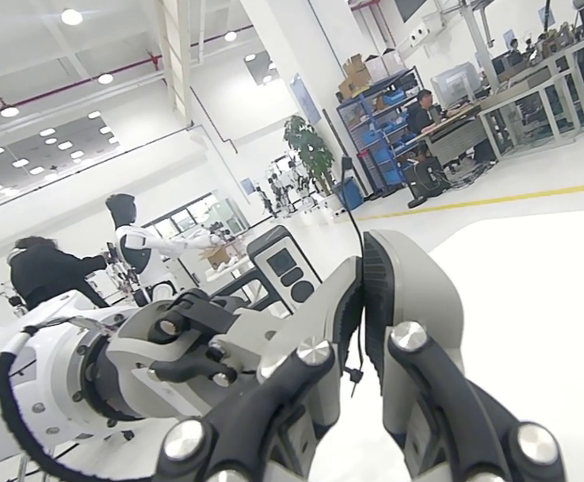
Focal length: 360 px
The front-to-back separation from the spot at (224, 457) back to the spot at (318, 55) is 430 centimeters.
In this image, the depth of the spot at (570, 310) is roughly 33 centimeters.
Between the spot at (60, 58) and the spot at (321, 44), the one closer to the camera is the spot at (321, 44).
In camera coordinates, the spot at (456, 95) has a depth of 387 centimeters.
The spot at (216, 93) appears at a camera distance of 690 centimeters.
